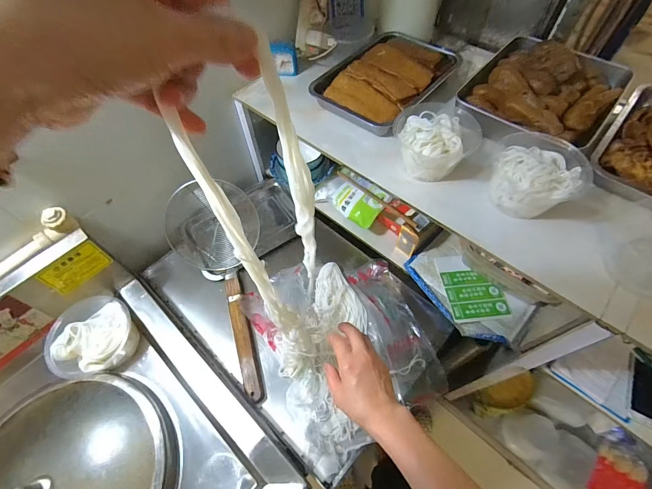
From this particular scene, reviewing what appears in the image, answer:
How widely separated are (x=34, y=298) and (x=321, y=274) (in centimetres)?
52.7

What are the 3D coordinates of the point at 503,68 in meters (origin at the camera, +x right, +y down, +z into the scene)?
(0.354, -0.353, 0.650)

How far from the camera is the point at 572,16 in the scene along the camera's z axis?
0.655 m

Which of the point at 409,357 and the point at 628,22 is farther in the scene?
the point at 628,22

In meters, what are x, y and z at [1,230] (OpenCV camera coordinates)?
(-0.533, -0.024, 0.534)

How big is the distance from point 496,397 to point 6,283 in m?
1.245

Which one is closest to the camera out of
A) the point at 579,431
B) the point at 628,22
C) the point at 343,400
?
the point at 343,400

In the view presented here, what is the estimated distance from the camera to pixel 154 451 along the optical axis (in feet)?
1.658

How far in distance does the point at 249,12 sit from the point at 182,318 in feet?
2.402

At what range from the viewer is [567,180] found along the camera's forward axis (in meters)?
0.478

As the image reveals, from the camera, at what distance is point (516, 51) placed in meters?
0.707

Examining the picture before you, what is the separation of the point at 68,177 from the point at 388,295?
66.9 centimetres

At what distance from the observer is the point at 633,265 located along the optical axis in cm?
47.4

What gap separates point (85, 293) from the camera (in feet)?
2.043

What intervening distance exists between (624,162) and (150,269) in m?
0.982

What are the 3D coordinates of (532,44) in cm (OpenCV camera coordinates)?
(44.7, -43.3, 70.4)

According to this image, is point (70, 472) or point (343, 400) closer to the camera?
point (343, 400)

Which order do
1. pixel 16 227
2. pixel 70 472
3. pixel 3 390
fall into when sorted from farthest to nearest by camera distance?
pixel 3 390, pixel 16 227, pixel 70 472

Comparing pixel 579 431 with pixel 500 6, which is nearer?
pixel 500 6

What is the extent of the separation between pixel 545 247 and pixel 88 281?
31.87 inches

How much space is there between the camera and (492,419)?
104.6 centimetres

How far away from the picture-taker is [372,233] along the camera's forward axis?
2.613 feet

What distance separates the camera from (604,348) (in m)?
0.633
